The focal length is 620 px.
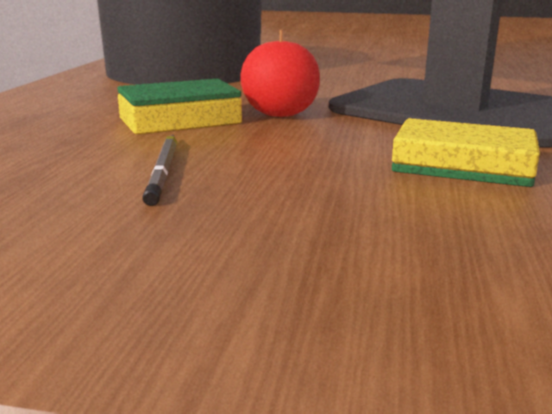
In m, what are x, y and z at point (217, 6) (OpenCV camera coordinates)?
(-0.064, -0.221, 0.683)

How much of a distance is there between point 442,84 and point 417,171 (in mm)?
181

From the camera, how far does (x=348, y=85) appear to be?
71.7cm

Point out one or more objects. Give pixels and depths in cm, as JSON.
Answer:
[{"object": "pencil", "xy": [159, 172], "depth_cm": 39.8}, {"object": "sponge", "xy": [467, 152], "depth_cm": 41.0}, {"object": "monitor", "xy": [466, 83], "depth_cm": 55.9}]

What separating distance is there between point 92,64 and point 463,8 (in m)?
0.511

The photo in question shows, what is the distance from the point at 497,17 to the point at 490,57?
0.034 m

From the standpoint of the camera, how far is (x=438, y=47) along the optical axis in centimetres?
56.5

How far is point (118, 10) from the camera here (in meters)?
0.688

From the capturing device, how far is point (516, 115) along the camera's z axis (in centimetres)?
54.8

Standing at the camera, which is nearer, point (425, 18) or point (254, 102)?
point (254, 102)

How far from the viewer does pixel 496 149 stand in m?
0.403

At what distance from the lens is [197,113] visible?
0.529 m

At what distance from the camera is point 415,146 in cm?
42.0

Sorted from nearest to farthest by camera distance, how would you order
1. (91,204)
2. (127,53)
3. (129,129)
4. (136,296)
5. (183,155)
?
(136,296) → (91,204) → (183,155) → (129,129) → (127,53)

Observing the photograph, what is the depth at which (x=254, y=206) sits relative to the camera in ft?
1.218

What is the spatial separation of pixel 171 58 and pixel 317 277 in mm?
467

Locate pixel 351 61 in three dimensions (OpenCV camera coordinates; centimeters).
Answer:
(10.7, -20.7, 88.1)

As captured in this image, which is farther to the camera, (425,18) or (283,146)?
(425,18)
